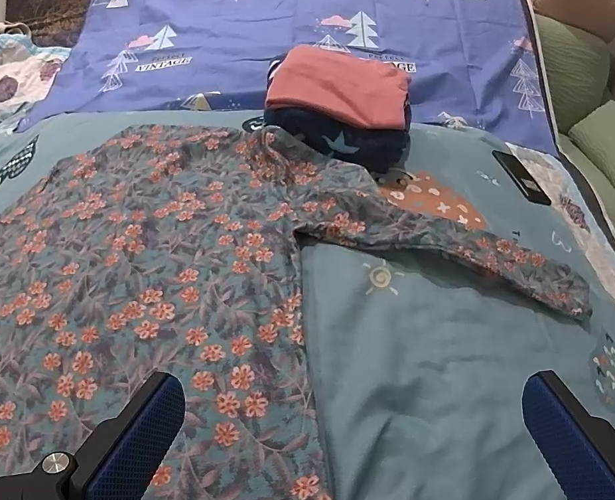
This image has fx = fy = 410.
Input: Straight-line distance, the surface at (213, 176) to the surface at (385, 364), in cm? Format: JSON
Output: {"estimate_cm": 32.1}
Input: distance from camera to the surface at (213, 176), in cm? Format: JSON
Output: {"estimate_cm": 49.9}
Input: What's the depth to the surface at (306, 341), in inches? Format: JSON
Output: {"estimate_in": 12.4}
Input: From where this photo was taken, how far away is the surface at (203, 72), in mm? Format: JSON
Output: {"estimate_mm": 913}
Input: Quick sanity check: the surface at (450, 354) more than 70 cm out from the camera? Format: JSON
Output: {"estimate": false}
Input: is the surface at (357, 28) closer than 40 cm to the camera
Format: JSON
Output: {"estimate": false}
